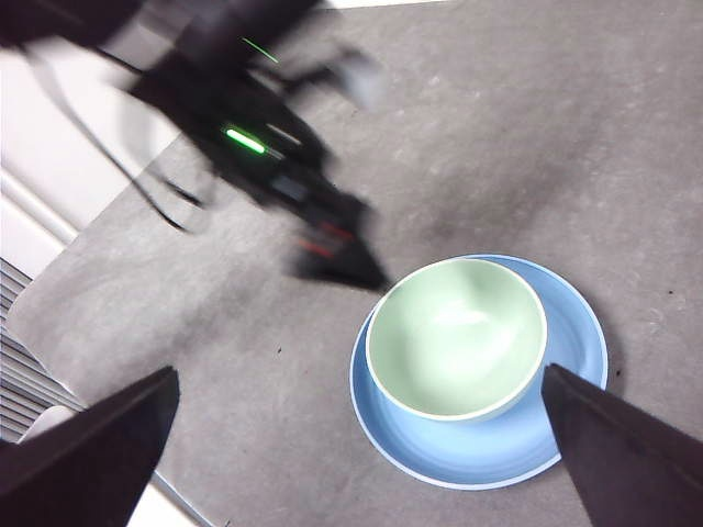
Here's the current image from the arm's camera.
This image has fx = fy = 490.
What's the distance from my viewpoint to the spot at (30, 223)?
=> 132.9 cm.
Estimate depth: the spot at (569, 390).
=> 10.7 cm.
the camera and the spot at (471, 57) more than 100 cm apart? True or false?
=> False.
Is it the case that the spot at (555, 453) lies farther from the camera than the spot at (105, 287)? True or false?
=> False.
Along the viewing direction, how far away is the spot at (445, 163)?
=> 57.2 cm.
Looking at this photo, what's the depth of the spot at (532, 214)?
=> 48.1 cm.
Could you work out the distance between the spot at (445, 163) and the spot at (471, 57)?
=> 20.6 cm.
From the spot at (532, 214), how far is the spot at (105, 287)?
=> 54.4 cm.
